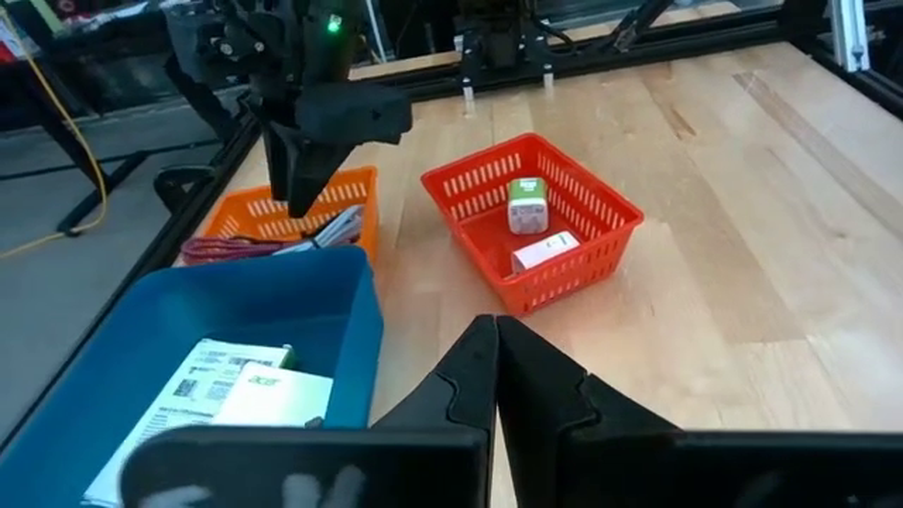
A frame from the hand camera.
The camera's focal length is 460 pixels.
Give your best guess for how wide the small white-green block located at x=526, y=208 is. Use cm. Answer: 3.2 cm
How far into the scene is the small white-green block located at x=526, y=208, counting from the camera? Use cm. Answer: 38.0 cm
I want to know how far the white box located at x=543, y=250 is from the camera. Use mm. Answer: 320 mm
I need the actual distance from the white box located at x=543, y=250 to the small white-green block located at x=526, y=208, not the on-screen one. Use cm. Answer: 7.0 cm
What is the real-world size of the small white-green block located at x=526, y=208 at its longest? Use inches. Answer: 1.9 in
